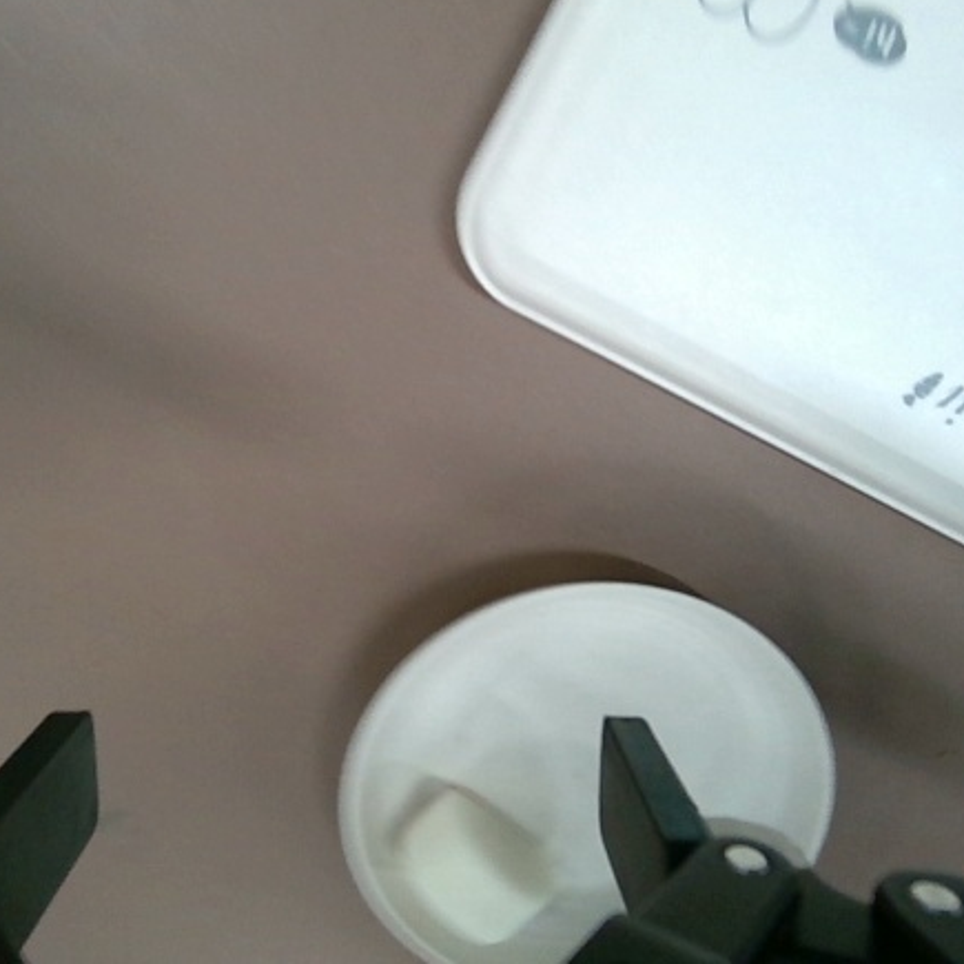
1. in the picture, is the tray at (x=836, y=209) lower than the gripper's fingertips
no
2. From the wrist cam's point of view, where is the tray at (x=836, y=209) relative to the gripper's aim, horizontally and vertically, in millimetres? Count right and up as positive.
[+166, +133]
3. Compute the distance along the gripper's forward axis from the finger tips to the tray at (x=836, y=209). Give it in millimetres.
154
